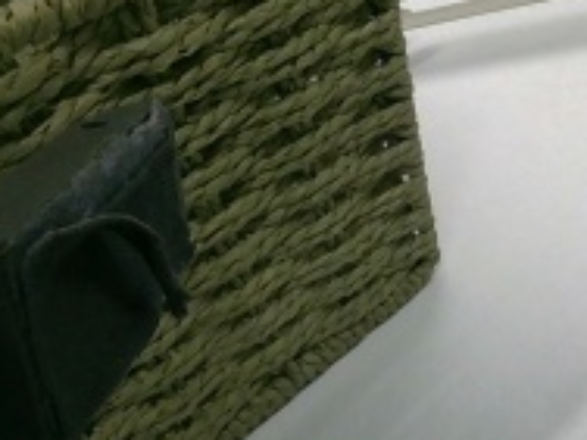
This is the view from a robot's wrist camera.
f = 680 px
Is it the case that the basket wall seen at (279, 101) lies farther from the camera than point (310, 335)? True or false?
false

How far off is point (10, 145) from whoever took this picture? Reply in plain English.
Its depth is about 4.5 in.

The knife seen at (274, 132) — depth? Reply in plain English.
There isn't a knife in this view.

